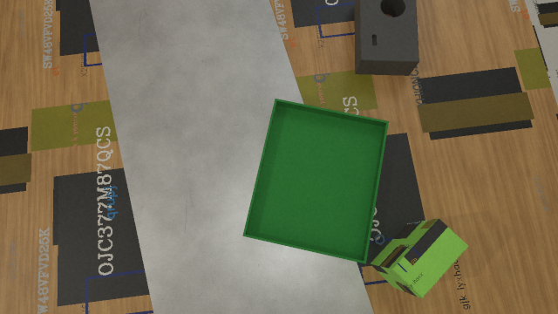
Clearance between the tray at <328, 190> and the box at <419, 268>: 7 mm
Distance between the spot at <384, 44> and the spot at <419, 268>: 221 mm
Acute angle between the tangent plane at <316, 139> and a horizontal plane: 0°
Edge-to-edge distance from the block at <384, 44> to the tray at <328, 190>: 53 mm
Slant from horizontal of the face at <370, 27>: 0°
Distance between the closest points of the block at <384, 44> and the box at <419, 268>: 159 mm
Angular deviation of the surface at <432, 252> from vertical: 90°
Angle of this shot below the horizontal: 77°
